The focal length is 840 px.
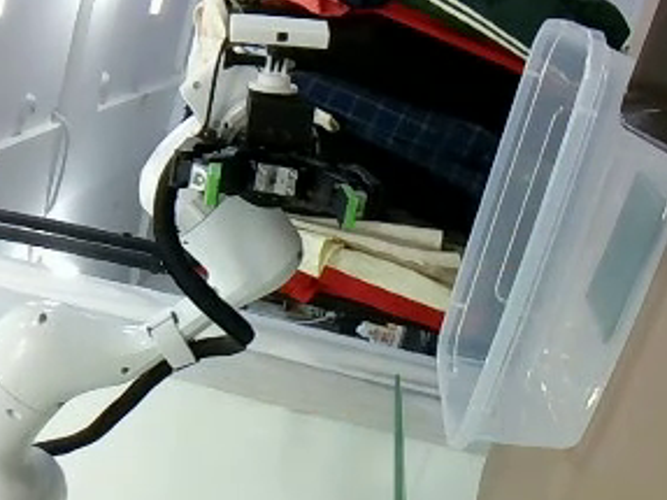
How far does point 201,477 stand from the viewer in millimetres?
1936

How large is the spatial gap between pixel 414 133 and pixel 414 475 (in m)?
0.78

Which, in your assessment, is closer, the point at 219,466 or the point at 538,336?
the point at 538,336

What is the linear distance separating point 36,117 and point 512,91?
284.5cm

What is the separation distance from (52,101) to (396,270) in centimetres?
276.4

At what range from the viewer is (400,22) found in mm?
1687

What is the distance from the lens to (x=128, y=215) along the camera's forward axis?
545.7 cm

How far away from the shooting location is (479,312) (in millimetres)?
741

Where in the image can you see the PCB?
[398,477]

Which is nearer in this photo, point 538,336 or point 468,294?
point 538,336

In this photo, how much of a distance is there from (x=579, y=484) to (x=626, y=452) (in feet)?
0.24

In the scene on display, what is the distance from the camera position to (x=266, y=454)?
1912 mm

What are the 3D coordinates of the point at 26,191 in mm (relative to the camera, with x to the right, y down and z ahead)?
(-1511, -322, 3967)

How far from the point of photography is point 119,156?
536.0cm

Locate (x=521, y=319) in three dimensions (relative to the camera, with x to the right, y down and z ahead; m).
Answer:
(0.128, 0.046, 0.560)

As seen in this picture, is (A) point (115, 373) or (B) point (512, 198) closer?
(B) point (512, 198)

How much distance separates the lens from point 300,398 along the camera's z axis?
1.95 m

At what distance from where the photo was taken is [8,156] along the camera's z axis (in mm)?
3641
